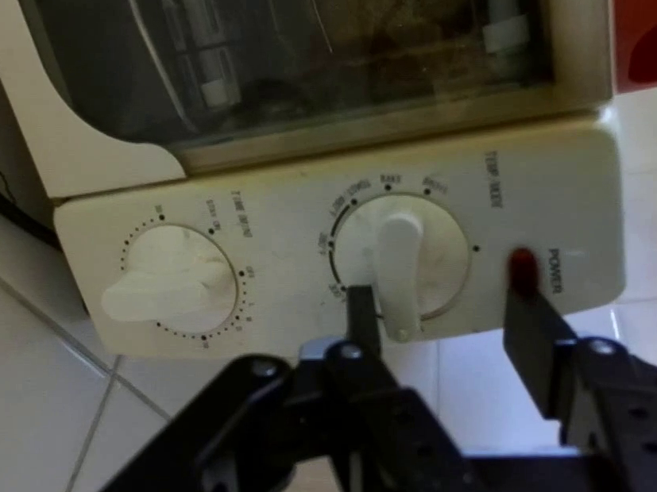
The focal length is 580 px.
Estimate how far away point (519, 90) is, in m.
0.158
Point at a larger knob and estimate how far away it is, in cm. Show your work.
Pixel: (174, 289)
Edge pixels: (125, 269), (235, 289)
Apparent span = √((235 - 125)² + (289 - 269)²) = 112 px
Physical span ≈ 3.7 cm
Distance from the camera = focal length · physical span / apparent span = 580 · 3.7 / 112 = 19.2 cm
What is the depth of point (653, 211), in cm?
39.8
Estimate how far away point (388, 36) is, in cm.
16.2
